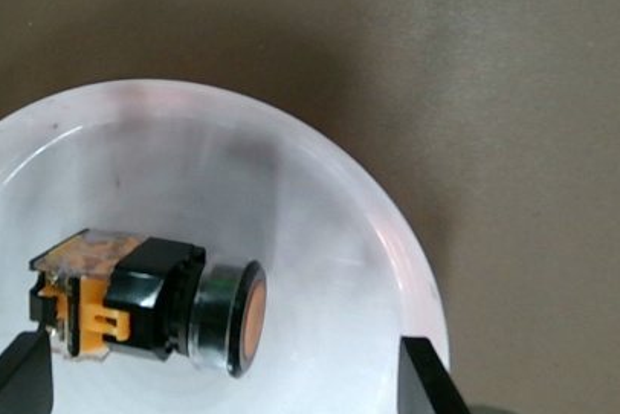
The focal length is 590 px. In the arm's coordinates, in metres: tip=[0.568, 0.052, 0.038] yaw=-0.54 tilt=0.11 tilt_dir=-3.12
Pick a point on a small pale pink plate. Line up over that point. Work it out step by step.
Small pale pink plate: at (159, 150)
Spot straight below the gripper: (232, 342)
Offset right in the picture: about -0.029 m
Offset up in the picture: about 0.048 m
Picture right, in the arm's axes = (cos(yaw), sin(yaw)) = (cos(-0.54), sin(-0.54)) = (0.858, -0.514)
Picture up, in the arm's axes = (-sin(yaw), cos(yaw)) = (0.514, 0.858)
Move = offset right * picture right + offset up * picture up = -0.029 * (0.858, -0.514) + 0.048 * (0.514, 0.858) = (0.000, 0.056) m
New position = tip + move = (0.568, 0.052) + (0.000, 0.056) = (0.568, 0.108) m
Length of the move = sqrt(0.000^2 + 0.056^2) = 0.056 m
Lined up before moving (within 0.02 m)? 0.056 >= 0.02, so no
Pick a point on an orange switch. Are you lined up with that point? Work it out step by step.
Orange switch: at (151, 307)
Spot straight below the gripper: (232, 342)
Offset right in the picture: about -0.023 m
Offset up in the picture: about 0.009 m
Picture right, in the arm's axes = (cos(yaw), sin(yaw)) = (cos(-0.54), sin(-0.54)) = (0.858, -0.514)
Picture up, in the arm's axes = (-sin(yaw), cos(yaw)) = (0.514, 0.858)
Move = offset right * picture right + offset up * picture up = -0.023 * (0.858, -0.514) + 0.009 * (0.514, 0.858) = (-0.015, 0.020) m
New position = tip + move = (0.568, 0.052) + (-0.015, 0.020) = (0.553, 0.072) m
Length of the move = sqrt((-0.015)^2 + 0.020^2) = 0.025 m
Lined up (within 0.02 m)? 0.025 >= 0.02, so no
